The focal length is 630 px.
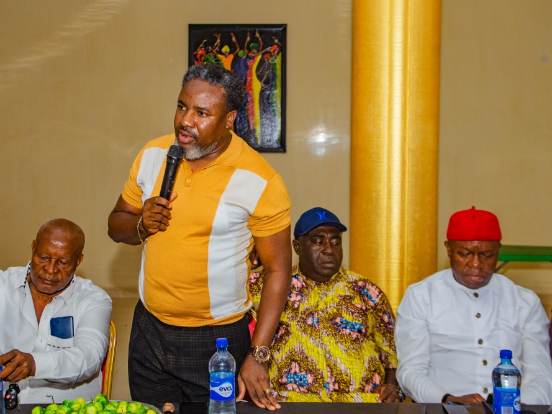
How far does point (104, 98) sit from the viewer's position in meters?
5.90

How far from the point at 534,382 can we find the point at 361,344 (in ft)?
2.61

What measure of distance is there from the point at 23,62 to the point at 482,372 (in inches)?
198

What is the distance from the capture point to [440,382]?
2764 millimetres

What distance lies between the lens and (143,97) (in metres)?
5.89

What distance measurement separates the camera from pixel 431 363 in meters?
2.81

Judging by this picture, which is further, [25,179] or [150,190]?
[25,179]

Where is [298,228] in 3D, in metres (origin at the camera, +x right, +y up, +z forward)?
(0.12, -0.11, 3.32)

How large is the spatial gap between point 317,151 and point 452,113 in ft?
4.27

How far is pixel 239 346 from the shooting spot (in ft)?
7.60

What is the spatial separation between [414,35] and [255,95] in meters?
1.70

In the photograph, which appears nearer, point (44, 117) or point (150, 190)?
point (150, 190)

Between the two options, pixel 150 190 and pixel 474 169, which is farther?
pixel 474 169

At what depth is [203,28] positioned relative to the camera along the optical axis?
5.78m

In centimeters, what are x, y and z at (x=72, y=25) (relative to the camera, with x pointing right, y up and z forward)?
(-190, 170, 589)

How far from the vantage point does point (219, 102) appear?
2188 millimetres

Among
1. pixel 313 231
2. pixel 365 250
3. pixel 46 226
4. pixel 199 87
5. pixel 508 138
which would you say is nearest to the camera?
pixel 199 87

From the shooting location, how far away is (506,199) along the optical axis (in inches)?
228

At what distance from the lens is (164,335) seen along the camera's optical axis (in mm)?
2271

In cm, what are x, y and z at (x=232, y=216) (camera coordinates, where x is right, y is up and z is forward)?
(-15, -3, 221)

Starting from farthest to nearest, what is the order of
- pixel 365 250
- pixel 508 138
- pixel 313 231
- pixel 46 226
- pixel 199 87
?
pixel 508 138 → pixel 365 250 → pixel 313 231 → pixel 46 226 → pixel 199 87

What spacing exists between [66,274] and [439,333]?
163cm

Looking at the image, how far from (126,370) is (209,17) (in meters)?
3.21
